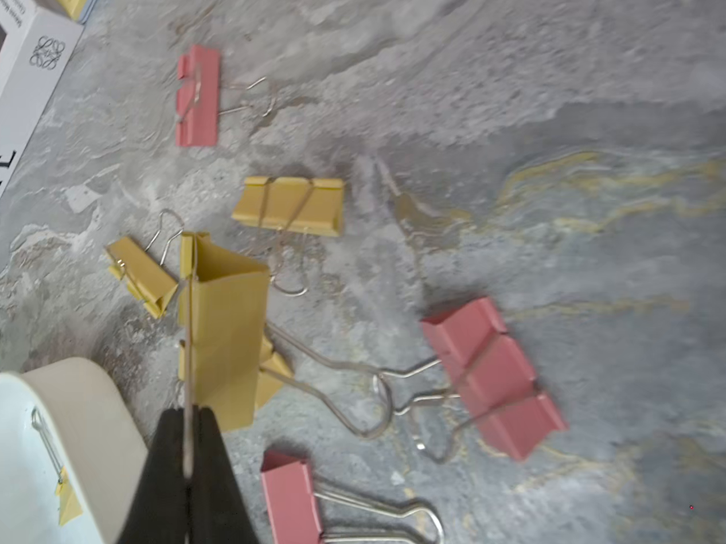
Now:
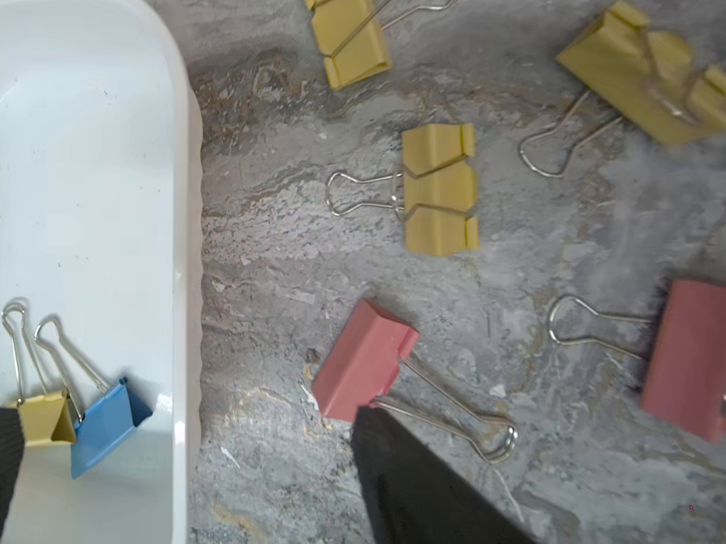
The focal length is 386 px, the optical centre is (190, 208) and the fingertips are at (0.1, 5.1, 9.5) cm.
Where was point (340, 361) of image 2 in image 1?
[278, 515]
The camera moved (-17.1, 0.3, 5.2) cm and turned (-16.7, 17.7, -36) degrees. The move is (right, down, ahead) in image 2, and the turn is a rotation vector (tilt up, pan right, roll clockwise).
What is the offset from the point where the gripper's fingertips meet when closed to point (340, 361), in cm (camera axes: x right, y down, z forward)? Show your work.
Match in image 1: (278, 515)
Lens distortion: small
Without the rotation = (278, 515) rotated by (16.7, -17.7, 36) degrees = (18, 336)
Shift in x = 18 - 340 = -322 px
Pixels from centre = 18 - 190 = -172 px
Depth = (focal length * move right - pixels from centre * move ahead) / shift = (386 * (-17.1) - (-172) * 5.2) / (-322) = (-6600.6 - (-894.4)) / (-322) = -5706.2 / (-322) = 17.7 cm
Right of the camera: about 7.0 cm
Down from the camera: about 6.6 cm
Offset = (right, down, depth) - fingertips = (7.0, 6.6, 17.7) - (0.1, 5.1, 9.5) = (6.9, 1.5, 8.2) cm
Between the fingers? no
